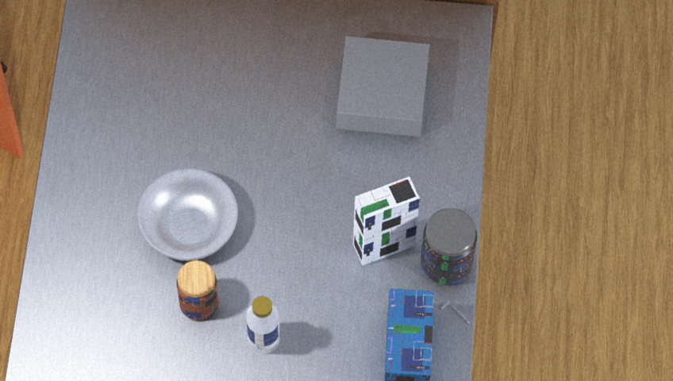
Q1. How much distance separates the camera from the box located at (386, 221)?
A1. 3.3 m from the camera.

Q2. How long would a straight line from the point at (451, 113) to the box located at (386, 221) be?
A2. Around 0.3 m.

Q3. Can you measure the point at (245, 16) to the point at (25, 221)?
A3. 0.9 m or so.

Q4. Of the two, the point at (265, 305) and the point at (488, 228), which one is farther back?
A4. The farther one is the point at (488, 228).

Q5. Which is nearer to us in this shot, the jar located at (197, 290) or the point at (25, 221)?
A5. The jar located at (197, 290) sits closer.

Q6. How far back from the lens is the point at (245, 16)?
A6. I'd say 3.6 m.

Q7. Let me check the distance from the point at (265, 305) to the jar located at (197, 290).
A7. Somewhere around 0.1 m.

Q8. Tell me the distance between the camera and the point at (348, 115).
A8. I'd estimate 3.4 m.

